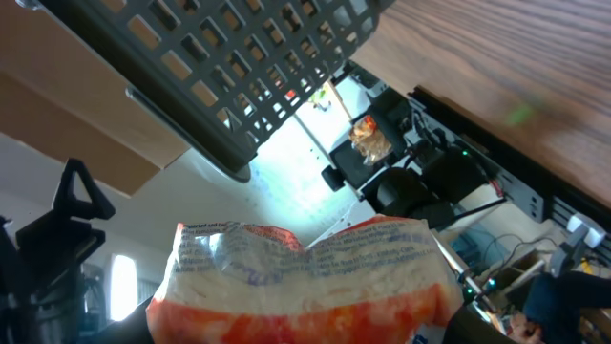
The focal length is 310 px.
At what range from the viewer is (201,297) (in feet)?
0.243

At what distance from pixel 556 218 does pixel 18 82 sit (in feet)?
3.009

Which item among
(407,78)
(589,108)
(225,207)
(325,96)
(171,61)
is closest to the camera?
(589,108)

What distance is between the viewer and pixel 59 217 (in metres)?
0.351

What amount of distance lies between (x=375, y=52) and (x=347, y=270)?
51.6cm

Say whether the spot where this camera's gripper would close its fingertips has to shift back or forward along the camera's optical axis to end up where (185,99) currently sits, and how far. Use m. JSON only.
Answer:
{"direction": "forward", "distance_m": 0.193}

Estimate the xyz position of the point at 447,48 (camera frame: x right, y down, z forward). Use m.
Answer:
(0.155, -0.132, 0.330)

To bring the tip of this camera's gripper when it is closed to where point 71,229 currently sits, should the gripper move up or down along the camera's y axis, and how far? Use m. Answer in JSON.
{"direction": "down", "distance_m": 0.033}

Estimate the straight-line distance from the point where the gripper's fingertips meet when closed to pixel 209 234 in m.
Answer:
0.032

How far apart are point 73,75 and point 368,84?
1.964 metres

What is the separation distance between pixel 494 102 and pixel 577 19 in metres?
0.141

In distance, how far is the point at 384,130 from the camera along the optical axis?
256.1cm

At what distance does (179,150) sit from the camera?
0.902 metres

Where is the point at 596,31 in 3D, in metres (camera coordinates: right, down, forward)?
(0.174, -0.083, 0.182)

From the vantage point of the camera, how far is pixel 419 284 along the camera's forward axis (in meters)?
0.073

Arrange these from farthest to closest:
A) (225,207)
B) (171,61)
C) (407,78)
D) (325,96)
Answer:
(225,207) > (325,96) > (407,78) > (171,61)

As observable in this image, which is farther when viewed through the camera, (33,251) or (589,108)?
(33,251)

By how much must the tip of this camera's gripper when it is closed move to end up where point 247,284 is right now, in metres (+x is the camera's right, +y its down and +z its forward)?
(-0.014, -0.006, -0.017)

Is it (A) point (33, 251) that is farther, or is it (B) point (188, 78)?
(A) point (33, 251)

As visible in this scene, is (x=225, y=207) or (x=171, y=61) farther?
(x=225, y=207)

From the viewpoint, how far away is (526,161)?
33.5 cm

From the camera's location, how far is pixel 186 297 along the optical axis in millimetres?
74

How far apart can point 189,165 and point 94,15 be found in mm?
2462

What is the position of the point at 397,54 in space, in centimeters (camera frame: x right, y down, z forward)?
(14.1, -17.2, 45.7)

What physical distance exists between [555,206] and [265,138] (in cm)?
31.1

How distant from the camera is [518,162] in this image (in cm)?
33.7

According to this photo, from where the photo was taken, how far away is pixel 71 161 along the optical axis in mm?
336
